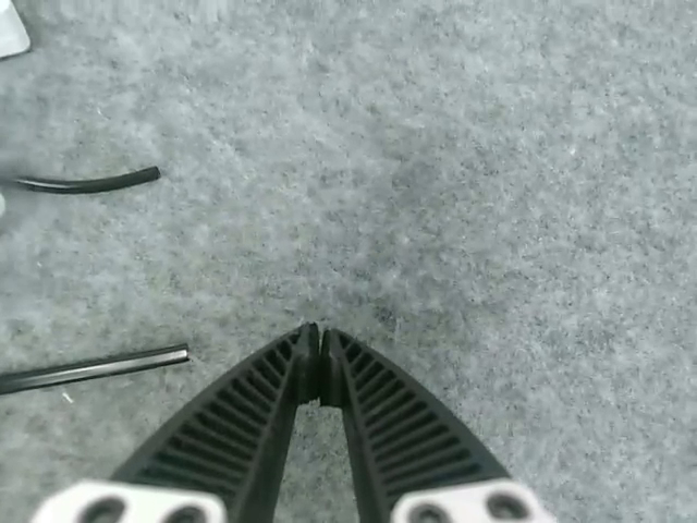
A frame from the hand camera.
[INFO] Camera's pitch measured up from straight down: 20°
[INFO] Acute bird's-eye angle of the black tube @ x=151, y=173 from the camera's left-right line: 11°
